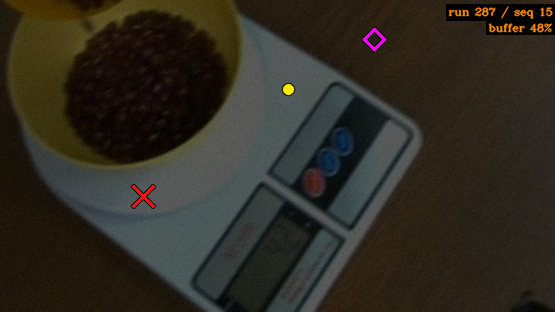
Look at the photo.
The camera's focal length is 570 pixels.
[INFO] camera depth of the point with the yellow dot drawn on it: 33 cm
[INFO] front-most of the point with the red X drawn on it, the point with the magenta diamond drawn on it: The point with the red X drawn on it
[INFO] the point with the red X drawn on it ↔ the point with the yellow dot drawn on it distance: 10 cm
